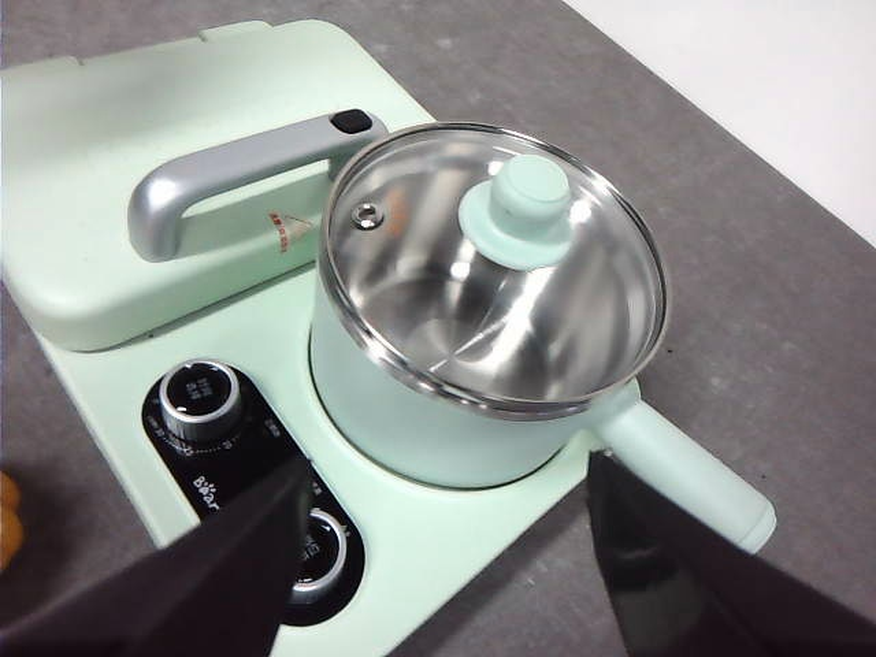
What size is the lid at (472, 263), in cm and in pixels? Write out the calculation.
True size ≈ 15.2 cm
Opposite edges: (328, 213), (663, 330)
Apparent size = √((663 - 328)² + (330 - 213)²) = 355 px
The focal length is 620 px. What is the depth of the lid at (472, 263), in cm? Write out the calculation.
Distance from the camera = focal length · true size / apparent size = 620 · 15.2 / 355 = 26.5 cm
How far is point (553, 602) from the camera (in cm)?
33.7
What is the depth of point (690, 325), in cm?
48.0
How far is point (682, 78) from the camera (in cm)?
67.4
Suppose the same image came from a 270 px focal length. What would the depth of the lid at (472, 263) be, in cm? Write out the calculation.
Distance from the camera = focal length · true size / apparent size = 270 · 15.2 / 355 = 11.6 cm
